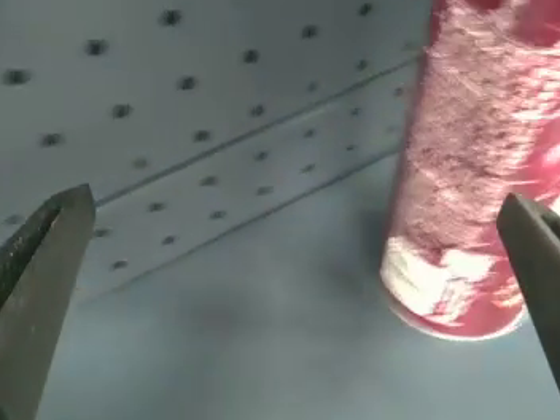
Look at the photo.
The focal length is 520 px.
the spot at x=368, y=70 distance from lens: 22.7cm.
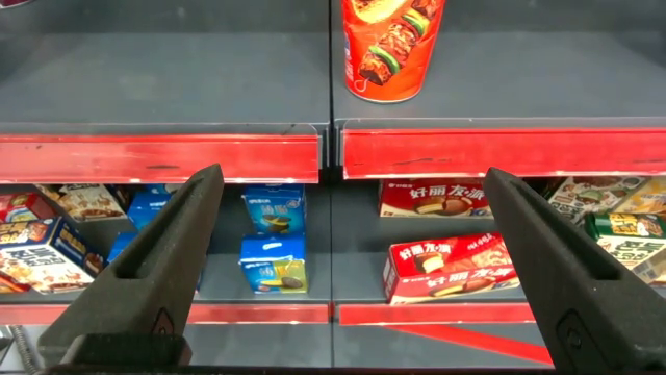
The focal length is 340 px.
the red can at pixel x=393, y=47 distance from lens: 26.9cm.
